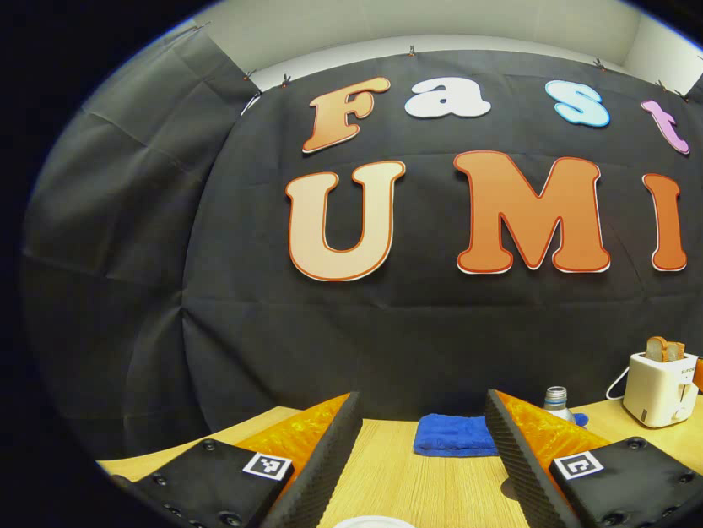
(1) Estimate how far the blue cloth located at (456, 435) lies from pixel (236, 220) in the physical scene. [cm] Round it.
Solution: My estimate is 81 cm.
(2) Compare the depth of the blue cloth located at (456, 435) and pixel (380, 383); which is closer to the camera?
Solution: It's the blue cloth located at (456, 435).
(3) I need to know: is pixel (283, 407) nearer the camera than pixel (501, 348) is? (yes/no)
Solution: no
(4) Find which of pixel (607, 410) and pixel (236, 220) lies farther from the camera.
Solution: Pixel (236, 220) is the farther one.
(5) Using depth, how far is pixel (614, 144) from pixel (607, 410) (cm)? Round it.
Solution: Close to 83 cm.
